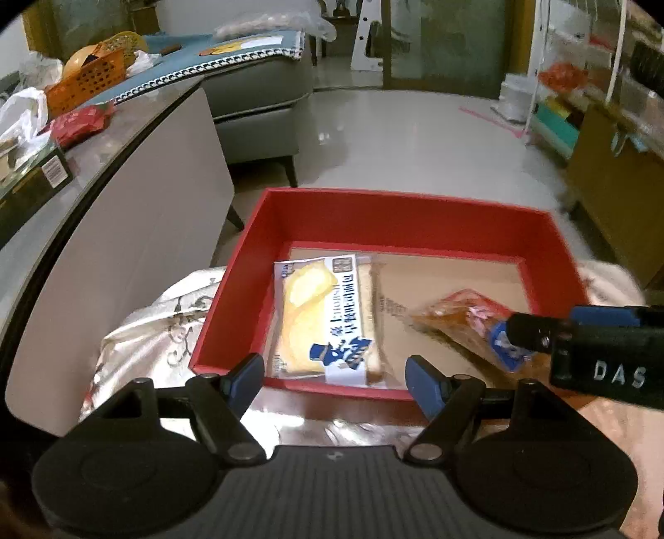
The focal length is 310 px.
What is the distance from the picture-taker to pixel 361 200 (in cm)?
27.1

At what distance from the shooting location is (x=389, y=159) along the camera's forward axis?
0.923 m

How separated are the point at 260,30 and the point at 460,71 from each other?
3.761 ft

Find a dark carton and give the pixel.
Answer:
(33, 178)

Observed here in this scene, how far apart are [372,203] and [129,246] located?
27.5 centimetres

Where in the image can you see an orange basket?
[87, 83]

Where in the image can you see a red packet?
(79, 125)

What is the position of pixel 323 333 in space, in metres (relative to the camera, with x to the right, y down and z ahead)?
(-0.008, 0.034, 0.230)

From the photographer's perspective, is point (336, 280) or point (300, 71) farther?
point (300, 71)

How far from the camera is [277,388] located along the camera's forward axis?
0.161m

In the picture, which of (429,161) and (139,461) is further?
(429,161)

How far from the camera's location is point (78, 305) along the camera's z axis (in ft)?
0.703

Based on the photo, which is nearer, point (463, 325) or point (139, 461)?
point (139, 461)

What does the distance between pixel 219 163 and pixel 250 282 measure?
0.442 meters

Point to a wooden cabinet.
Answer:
(614, 195)

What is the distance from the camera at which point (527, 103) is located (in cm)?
104.5

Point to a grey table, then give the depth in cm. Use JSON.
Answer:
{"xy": [137, 249], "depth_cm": 31.7}

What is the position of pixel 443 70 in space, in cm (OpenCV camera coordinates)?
(59.6, -119.1, 130.7)

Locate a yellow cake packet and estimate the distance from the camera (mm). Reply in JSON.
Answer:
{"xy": [324, 324], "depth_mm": 235}

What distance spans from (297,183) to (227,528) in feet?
2.886

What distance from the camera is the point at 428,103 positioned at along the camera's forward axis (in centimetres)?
125.4

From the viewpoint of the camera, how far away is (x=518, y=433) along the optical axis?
0.058 metres

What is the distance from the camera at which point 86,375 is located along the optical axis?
0.214 m
